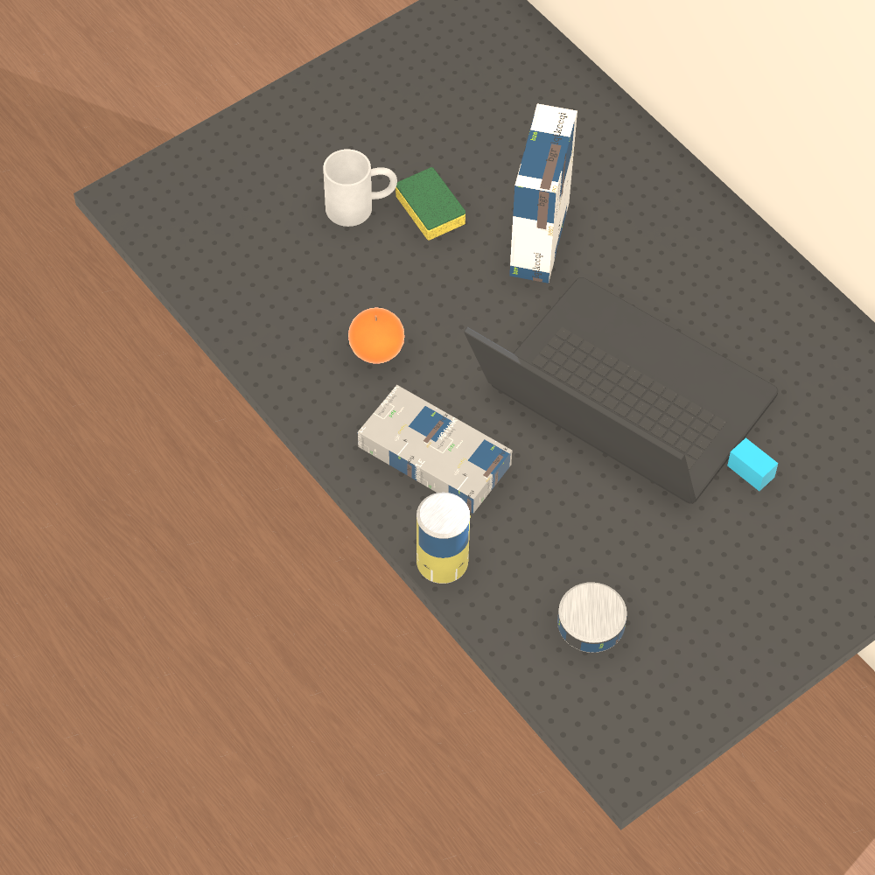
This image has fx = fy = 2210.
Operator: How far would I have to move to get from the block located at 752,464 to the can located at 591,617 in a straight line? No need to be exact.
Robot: 1 ft
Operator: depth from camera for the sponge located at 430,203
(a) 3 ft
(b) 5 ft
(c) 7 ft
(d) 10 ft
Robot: (d) 10 ft
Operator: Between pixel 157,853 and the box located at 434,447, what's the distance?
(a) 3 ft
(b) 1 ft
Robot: (a) 3 ft
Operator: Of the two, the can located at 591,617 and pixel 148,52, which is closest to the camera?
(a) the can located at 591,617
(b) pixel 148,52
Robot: (a) the can located at 591,617
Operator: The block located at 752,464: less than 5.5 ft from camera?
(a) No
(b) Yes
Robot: (a) No
